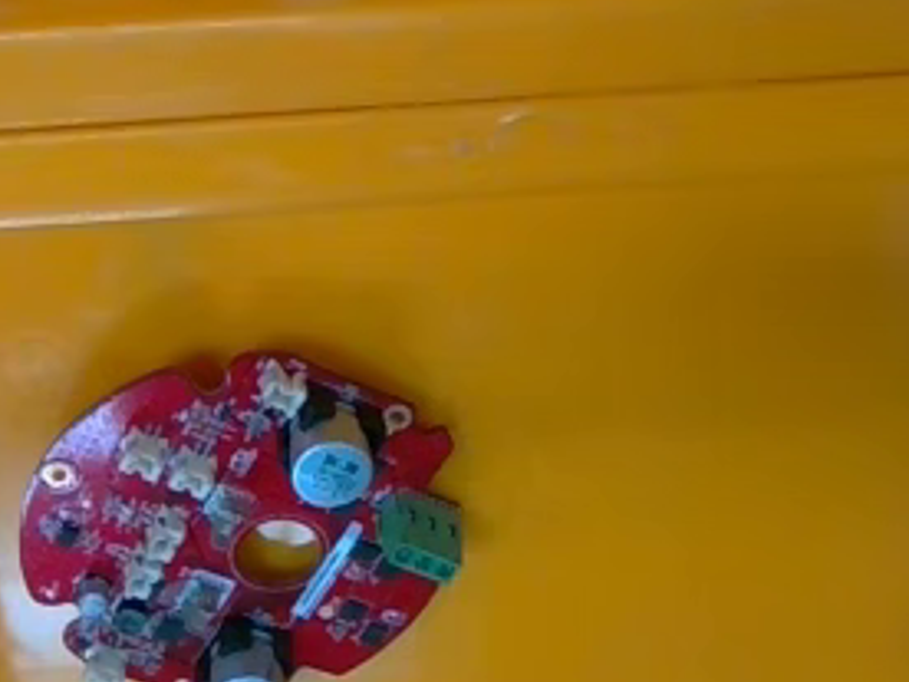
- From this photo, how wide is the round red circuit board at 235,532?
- I'd put it at 9.5 centimeters.
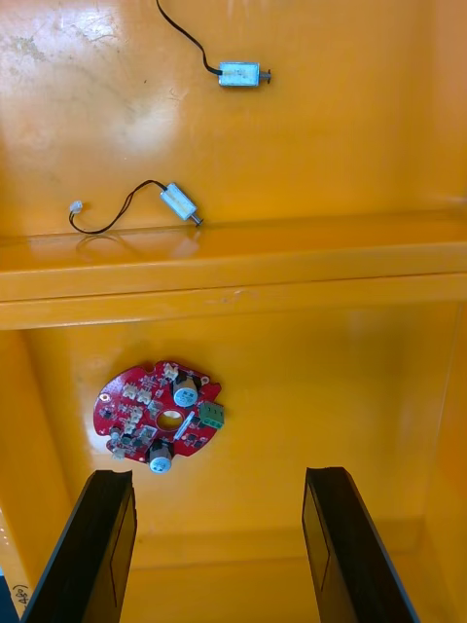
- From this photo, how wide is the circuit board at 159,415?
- I'd put it at 9.5 centimeters.
